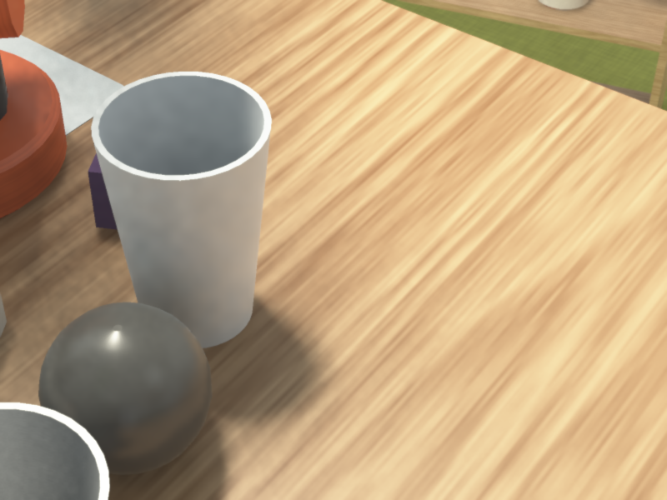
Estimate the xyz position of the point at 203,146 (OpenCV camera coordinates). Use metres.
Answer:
(-0.061, -0.048, 0.623)

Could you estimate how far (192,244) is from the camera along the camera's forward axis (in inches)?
22.72

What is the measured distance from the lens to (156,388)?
1.749ft

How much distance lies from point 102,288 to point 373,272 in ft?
0.44

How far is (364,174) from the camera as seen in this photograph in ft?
2.39

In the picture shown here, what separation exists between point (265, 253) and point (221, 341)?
66mm

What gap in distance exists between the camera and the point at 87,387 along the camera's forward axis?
53.0 centimetres

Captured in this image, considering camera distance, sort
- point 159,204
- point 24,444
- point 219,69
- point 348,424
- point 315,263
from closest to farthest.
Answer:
1. point 24,444
2. point 159,204
3. point 348,424
4. point 315,263
5. point 219,69

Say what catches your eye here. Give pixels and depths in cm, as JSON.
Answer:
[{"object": "cup", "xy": [193, 216], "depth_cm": 56.4}]

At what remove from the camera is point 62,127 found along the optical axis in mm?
724

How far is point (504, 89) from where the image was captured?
0.79 m

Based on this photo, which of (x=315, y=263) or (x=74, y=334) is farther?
(x=315, y=263)

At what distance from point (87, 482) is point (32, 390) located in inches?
4.75

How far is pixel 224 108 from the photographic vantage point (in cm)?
60.7

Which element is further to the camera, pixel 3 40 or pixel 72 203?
pixel 3 40

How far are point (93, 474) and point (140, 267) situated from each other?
130 millimetres

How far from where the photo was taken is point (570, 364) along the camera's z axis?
2.055ft

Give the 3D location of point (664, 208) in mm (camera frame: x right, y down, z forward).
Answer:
(175, -22, 710)
